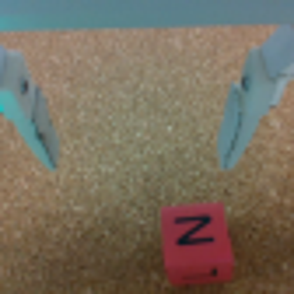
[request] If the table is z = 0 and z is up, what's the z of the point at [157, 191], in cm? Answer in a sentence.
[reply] It's 0.0 centimeters up.
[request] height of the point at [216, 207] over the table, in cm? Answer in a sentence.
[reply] It's 3.5 centimeters up.
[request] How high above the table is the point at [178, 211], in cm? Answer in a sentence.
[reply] It's 3.4 centimeters up.
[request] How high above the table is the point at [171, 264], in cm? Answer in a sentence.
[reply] Its height is 3.4 centimeters.
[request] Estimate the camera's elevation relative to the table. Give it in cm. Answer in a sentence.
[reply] The camera is at 22.0 centimeters.
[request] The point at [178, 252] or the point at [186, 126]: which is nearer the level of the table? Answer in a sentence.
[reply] It's the point at [186, 126].
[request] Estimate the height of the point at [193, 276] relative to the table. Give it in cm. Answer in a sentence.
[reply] It's 1.6 centimeters up.
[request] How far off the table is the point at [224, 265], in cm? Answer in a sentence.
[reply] It's 2.9 centimeters up.
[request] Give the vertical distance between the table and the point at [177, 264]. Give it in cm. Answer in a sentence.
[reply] Its height is 3.4 centimeters.
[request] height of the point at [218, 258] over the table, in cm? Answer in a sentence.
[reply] Its height is 3.4 centimeters.
